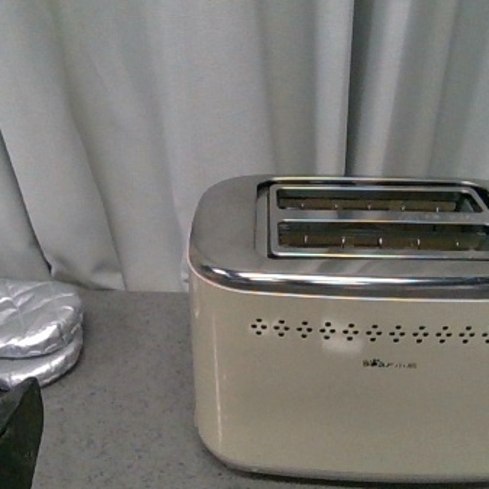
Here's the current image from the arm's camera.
Is the target, the toaster, left or right of where the fingers are?
Answer: The answer is right.
How far forward, along the gripper's axis, is the toaster from the tips of the jaws? Round it.
Answer: 19 cm forward.
